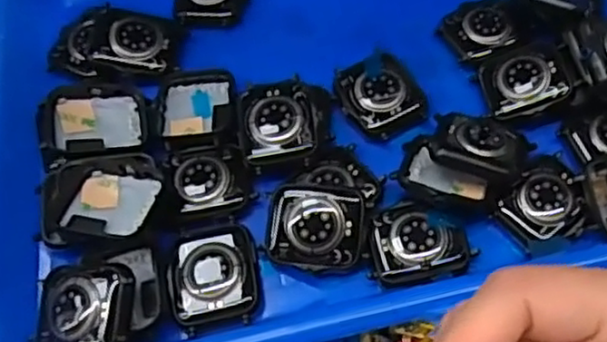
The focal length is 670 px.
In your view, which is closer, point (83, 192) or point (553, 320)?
point (553, 320)

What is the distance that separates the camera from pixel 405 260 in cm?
28.3

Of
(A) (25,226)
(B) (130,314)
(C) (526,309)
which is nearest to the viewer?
(C) (526,309)

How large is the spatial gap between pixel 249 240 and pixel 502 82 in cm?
14.0

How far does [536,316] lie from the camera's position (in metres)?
0.166

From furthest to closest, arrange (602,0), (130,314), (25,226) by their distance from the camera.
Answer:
(602,0)
(25,226)
(130,314)

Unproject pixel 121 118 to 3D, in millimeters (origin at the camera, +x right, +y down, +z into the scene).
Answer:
(-85, -25, 327)

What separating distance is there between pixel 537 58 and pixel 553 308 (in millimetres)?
179

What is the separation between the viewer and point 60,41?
35.9cm

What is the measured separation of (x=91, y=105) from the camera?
1.074ft

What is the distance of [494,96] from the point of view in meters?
0.318

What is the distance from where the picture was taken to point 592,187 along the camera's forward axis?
0.934 ft

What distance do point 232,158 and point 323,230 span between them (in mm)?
57

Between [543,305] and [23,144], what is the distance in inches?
9.77

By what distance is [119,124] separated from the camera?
0.325 metres

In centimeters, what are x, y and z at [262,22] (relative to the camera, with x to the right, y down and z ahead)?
(-2.1, -8.0, 36.4)

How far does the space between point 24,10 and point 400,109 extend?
0.198 metres

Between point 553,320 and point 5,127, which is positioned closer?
point 553,320

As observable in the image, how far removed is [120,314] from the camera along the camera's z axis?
0.274 meters

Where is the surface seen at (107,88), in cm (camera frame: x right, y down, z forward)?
(-9.1, -4.0, 32.9)

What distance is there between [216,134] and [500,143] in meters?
0.131

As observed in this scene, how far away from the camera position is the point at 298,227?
28.8 centimetres
